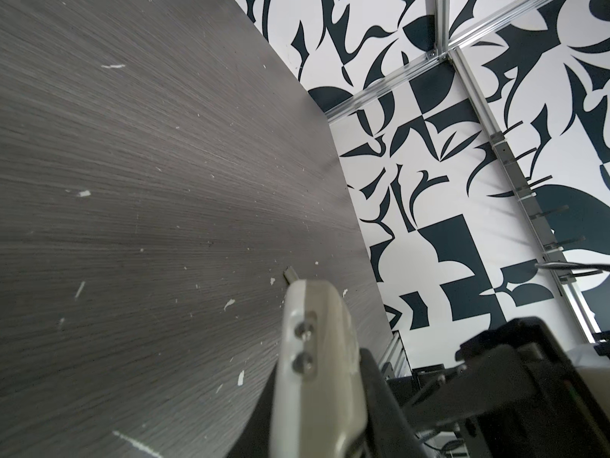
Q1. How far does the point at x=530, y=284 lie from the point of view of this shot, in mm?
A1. It's 635 mm away.

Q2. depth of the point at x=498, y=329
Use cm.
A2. The point at x=498, y=329 sits about 14.2 cm away.

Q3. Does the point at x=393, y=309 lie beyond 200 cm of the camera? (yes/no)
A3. no

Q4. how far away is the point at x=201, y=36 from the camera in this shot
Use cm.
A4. Roughly 34.9 cm from the viewpoint.

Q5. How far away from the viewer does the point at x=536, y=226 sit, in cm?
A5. 62.3 cm.

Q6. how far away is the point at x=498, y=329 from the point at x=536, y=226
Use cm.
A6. I'd say 68.7 cm.

